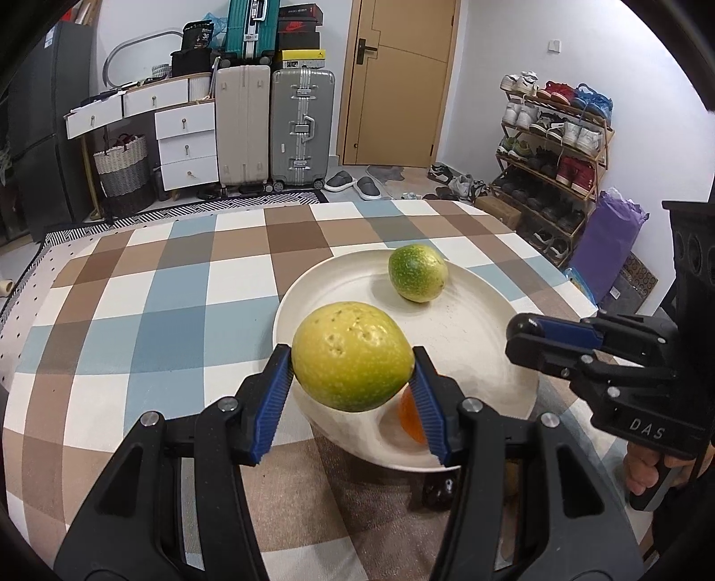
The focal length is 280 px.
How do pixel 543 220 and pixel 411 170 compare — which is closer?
pixel 543 220

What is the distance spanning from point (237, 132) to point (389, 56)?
131.3 cm

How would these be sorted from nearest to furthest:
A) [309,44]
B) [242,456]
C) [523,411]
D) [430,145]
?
[242,456]
[523,411]
[309,44]
[430,145]

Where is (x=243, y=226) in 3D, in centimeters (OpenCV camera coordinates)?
(-13.2, -6.6, 32.1)

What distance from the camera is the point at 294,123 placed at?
4.265 feet

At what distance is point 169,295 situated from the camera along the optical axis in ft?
0.714

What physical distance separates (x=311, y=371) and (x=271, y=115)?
5.008 feet

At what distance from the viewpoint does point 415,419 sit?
12.9 centimetres

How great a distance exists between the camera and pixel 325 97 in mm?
1251

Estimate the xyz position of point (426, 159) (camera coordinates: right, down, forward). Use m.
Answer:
(0.702, -1.098, 2.276)

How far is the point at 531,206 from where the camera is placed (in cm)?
126.0

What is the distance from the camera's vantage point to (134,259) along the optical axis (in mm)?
250

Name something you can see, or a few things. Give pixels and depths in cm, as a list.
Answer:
- green fruit (353, 358): 9.5 cm

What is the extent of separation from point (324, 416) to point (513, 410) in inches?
4.94

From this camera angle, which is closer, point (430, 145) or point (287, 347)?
point (287, 347)

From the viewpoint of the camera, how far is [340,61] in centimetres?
150.6

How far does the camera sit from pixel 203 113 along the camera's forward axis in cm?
109.4

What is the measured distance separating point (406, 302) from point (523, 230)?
5.009 feet
